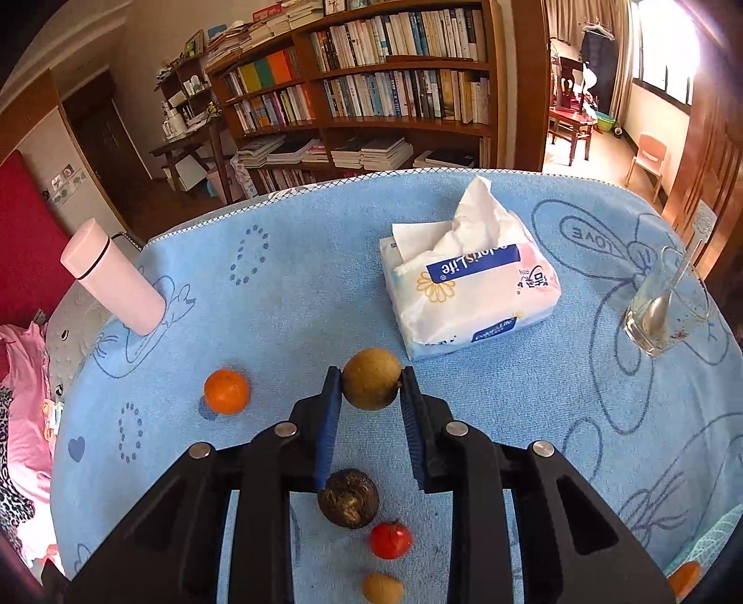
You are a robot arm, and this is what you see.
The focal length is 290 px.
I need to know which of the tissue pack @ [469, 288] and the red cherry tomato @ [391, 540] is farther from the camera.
The tissue pack.
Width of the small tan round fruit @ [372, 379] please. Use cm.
About 2.5 centimetres.
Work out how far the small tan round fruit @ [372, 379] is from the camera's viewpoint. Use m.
About 0.114 metres.
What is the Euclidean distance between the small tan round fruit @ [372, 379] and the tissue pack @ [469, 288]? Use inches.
About 4.0 inches.
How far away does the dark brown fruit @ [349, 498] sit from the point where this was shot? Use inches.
About 5.7 inches.
